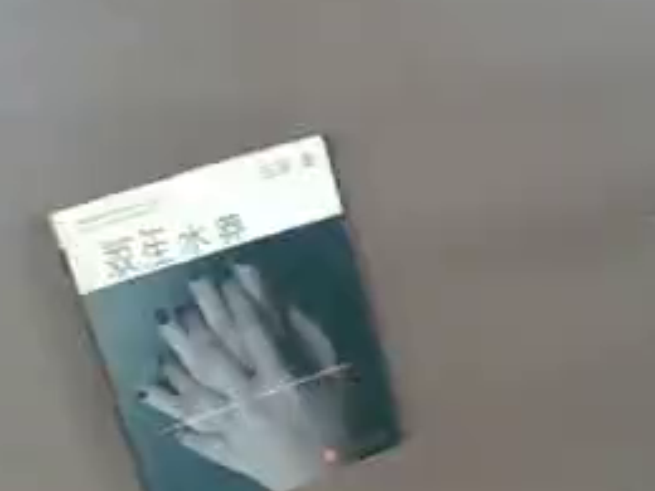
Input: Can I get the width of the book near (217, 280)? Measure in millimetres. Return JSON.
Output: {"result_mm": 163}
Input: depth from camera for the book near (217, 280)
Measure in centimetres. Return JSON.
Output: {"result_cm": 58.8}
